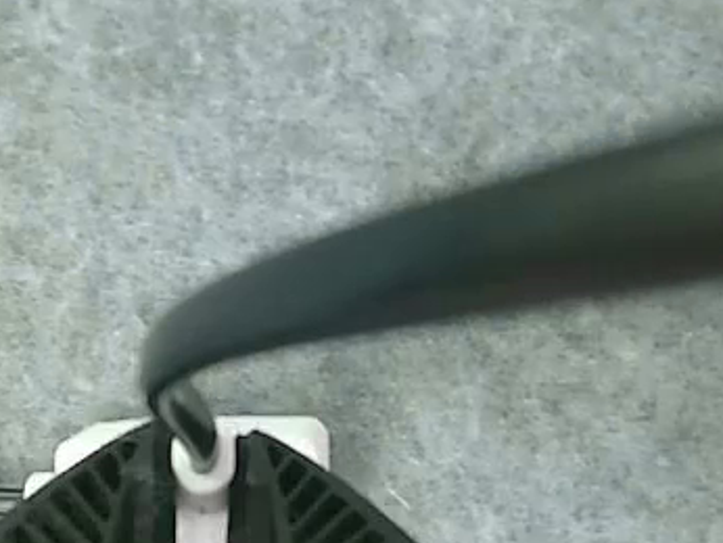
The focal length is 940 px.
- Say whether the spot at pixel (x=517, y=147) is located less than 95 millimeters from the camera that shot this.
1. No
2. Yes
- 1
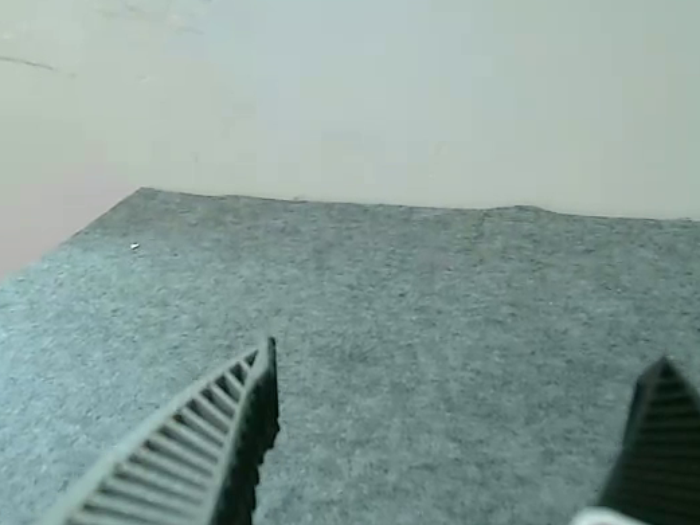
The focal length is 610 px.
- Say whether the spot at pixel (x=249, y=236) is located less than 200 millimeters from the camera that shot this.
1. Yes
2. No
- 2
